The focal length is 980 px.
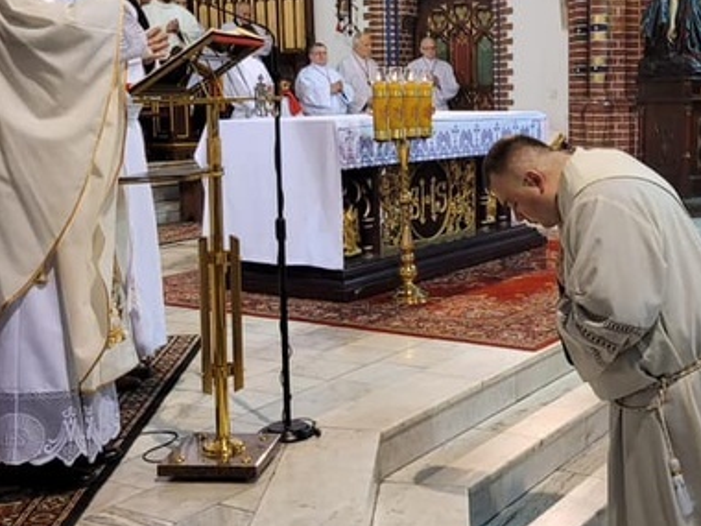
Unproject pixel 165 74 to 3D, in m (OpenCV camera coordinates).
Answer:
(-0.54, -0.56, 2.96)

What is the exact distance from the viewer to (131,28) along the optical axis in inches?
124

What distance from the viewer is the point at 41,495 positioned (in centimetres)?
316

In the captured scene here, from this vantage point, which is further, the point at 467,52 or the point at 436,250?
the point at 467,52

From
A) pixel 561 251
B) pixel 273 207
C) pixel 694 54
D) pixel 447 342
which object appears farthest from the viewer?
pixel 694 54

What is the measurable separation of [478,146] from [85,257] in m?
4.72

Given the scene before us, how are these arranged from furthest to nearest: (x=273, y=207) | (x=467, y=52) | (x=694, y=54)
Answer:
(x=467, y=52), (x=694, y=54), (x=273, y=207)

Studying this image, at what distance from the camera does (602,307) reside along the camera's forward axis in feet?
6.99

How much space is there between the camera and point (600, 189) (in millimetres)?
2192

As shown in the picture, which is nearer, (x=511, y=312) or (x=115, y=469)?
(x=115, y=469)

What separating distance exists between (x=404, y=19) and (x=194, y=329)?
290 inches

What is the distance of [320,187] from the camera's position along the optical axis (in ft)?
19.8

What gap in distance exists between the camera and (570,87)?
33.8ft

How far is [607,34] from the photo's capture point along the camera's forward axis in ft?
32.4

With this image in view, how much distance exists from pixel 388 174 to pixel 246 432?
309 cm

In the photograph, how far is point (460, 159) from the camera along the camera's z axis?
23.9 feet

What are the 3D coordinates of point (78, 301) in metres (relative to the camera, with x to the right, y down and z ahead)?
(-0.79, 0.11, 2.96)

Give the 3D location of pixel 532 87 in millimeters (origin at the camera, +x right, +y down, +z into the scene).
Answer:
(2034, -1964, 10769)

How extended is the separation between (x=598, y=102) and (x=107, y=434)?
25.9 feet

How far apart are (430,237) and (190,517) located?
4.37m

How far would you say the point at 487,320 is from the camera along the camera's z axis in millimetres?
5420

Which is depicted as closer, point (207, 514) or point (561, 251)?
point (561, 251)

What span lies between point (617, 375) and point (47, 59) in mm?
1828
